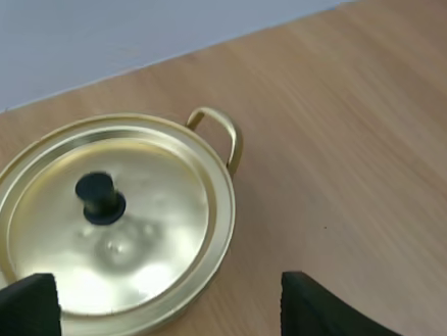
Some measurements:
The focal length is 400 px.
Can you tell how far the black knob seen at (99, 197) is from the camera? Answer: 9.1 in
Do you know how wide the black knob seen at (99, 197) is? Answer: 0.9 in
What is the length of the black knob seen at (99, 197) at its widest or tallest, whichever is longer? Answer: 1.3 in
